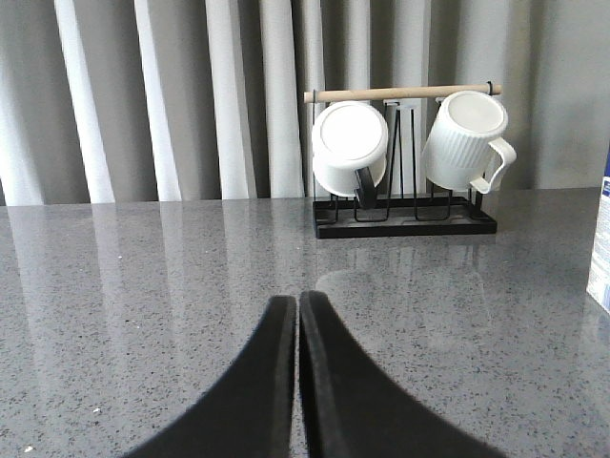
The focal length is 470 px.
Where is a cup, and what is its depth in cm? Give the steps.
Position in the image: (471, 121)
Edge pixels: (455, 190), (491, 97)
Size in pixels = √((491 − 455)² + (190 − 97)²) = 100 px
Actual size ≈ 11.6 cm
Depth = focal length × actual size ÷ size in pixels = 470 × 11.6 ÷ 100 = 54.5 cm
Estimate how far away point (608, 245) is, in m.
0.393
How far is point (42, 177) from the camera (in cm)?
78.8
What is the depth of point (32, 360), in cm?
35.9
